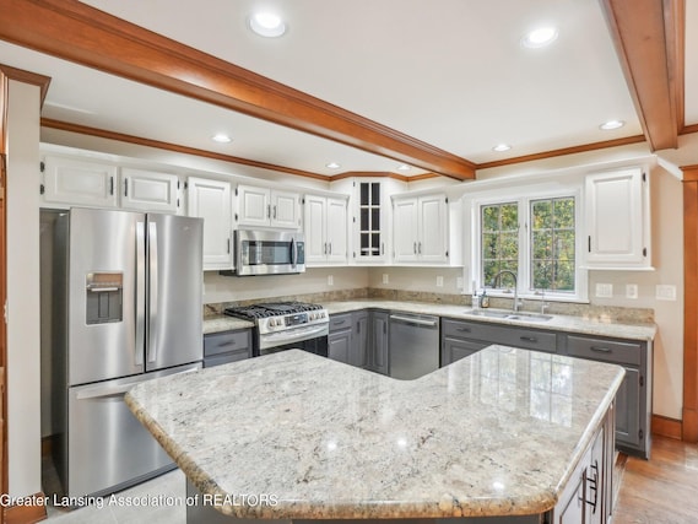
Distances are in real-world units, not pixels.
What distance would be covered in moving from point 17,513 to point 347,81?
3.03 m

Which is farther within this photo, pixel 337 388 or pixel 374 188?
pixel 374 188

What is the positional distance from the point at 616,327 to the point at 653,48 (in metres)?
2.17

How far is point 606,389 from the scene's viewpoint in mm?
1501

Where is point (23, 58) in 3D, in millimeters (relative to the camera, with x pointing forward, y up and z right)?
(1895, 1015, -1620)

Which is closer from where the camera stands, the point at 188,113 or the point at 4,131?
the point at 4,131

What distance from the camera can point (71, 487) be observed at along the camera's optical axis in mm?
2246

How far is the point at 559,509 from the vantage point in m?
1.11

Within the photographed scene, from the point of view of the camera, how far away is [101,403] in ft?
7.67

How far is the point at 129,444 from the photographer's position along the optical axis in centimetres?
244

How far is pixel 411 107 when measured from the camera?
101 inches

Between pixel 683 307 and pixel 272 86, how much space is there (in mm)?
3459

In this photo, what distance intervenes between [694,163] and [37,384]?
185 inches

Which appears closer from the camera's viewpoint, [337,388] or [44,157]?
[337,388]

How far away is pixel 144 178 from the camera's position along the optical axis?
114 inches

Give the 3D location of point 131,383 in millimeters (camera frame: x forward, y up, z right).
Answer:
(2450, -785, -1403)

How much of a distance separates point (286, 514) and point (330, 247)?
3.61 metres

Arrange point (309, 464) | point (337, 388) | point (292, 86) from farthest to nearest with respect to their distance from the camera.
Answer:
point (292, 86) → point (337, 388) → point (309, 464)

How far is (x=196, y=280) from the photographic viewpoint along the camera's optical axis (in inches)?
110

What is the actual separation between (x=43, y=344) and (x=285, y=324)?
1.70 meters

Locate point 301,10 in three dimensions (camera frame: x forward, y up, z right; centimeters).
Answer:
(157, 105, -20)

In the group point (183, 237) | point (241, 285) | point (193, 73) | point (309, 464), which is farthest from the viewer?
point (241, 285)

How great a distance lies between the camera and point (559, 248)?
3.63 meters
